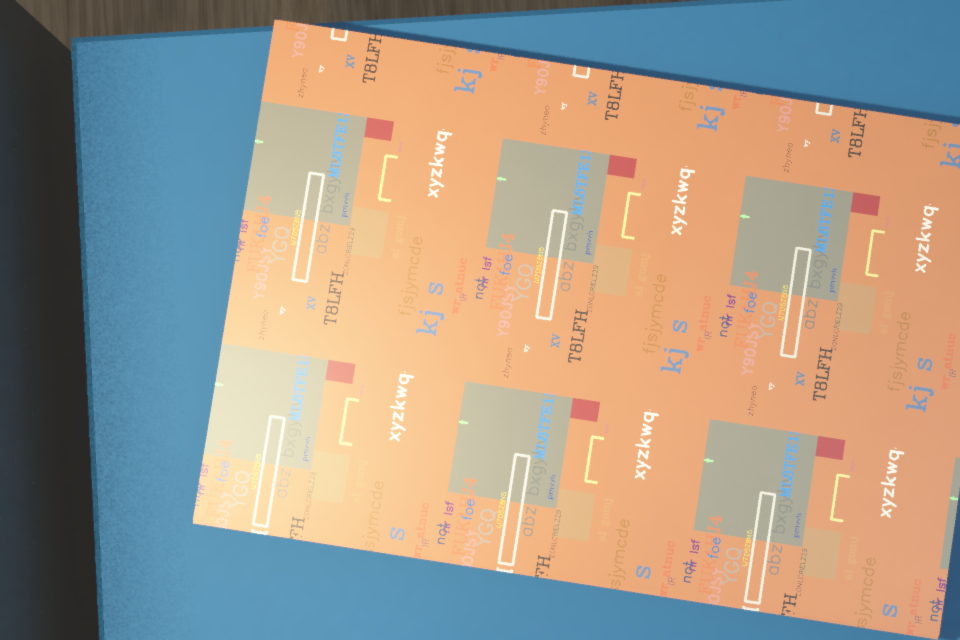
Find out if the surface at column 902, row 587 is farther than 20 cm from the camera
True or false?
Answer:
True
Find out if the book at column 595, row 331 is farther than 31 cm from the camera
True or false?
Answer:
True
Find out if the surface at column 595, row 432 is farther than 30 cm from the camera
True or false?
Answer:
True
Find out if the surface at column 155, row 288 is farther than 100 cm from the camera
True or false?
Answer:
False
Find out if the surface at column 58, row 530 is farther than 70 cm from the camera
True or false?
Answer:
False
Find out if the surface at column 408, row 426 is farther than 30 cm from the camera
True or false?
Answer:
True
